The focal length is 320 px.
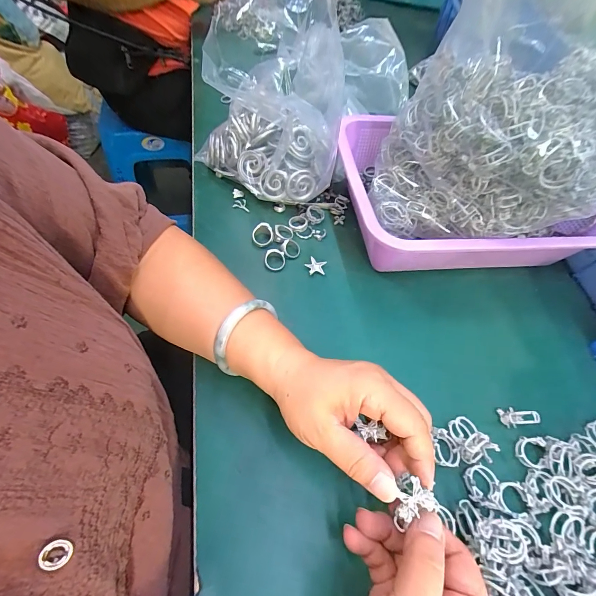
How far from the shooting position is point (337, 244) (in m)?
0.400

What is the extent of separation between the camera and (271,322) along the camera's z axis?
10.55 inches

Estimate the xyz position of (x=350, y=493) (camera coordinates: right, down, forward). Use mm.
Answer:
(41, 154, 254)

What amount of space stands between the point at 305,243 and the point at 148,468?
0.275m

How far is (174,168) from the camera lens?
3.849 ft

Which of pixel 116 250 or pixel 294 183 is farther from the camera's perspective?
pixel 294 183

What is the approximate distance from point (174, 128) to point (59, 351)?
773mm

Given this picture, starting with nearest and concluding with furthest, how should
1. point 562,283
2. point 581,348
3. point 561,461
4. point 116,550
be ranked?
point 116,550
point 561,461
point 581,348
point 562,283

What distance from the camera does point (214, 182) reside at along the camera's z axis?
0.431 metres

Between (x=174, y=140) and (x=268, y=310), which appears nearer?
(x=268, y=310)

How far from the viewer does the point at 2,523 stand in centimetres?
13.7

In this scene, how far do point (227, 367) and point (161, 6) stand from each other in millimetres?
763

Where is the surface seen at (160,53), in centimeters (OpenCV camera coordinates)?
(-27.7, -49.1, 64.8)

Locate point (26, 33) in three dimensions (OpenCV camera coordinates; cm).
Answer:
(-93.5, -91.3, 111.3)

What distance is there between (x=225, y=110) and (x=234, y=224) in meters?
0.270

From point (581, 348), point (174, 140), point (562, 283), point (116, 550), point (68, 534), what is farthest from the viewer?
point (174, 140)

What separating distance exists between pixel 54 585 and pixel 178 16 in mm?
865

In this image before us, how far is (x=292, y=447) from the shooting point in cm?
27.0

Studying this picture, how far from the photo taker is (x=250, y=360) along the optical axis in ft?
0.800

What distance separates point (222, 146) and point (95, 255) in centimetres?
22.9

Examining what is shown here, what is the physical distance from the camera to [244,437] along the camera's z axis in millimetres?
270

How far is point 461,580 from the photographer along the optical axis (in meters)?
0.173

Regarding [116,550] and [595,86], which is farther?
[595,86]
